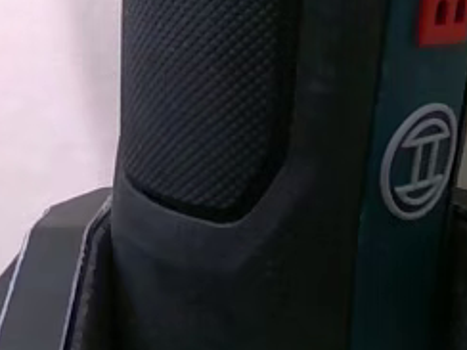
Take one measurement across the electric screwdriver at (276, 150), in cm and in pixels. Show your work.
True size: about 3.3 cm
Opposite edges: (122, 144), (459, 158)
Apparent size = sqrt((459 - 122)^2 + (158 - 144)^2) = 337 px
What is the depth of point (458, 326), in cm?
7.8
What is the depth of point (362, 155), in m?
0.065
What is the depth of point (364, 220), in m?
0.067
